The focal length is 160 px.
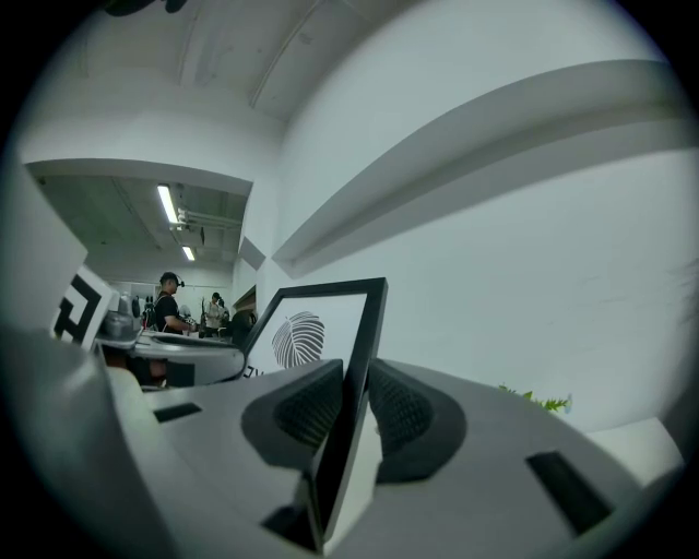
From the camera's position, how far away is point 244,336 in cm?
110.9

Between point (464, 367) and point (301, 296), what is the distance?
42.2 cm

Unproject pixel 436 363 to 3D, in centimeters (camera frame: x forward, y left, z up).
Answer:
(39.1, -22.1, -23.5)

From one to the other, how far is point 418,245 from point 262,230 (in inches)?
40.27

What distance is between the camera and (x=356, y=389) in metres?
0.104

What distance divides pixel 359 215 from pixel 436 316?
467 mm

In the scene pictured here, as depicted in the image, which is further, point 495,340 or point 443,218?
point 443,218

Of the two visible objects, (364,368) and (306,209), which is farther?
(306,209)

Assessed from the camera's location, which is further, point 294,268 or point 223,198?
point 223,198

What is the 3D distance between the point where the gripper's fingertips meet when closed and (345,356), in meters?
0.016

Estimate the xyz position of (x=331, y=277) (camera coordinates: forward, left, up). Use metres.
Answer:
(0.765, 0.110, -0.005)

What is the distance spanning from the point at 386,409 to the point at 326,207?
0.607 meters

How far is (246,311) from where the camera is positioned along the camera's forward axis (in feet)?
3.776

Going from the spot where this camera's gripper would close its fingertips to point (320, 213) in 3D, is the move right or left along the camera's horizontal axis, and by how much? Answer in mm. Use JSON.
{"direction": "left", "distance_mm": 126}

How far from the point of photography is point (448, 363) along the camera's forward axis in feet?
1.206

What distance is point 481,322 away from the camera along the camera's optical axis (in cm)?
32.3

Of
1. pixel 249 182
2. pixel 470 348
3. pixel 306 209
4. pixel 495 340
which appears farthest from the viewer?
pixel 249 182

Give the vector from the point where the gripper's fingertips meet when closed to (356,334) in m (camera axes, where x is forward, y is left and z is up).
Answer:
(0.021, -0.008, 0.007)

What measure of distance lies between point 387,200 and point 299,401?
600 mm

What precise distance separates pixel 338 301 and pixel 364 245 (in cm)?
49.4

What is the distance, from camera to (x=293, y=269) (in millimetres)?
1117

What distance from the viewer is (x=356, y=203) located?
56.4 cm

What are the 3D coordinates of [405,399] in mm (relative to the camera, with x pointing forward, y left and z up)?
(68, -25, -60)

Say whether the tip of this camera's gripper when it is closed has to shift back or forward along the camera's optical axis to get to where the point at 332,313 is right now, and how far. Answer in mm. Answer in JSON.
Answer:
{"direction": "forward", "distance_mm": 40}

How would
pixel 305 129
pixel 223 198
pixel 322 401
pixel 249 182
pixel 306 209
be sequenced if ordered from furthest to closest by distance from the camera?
pixel 223 198
pixel 249 182
pixel 305 129
pixel 306 209
pixel 322 401

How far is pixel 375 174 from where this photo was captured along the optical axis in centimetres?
42.4

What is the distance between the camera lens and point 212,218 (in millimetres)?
2418
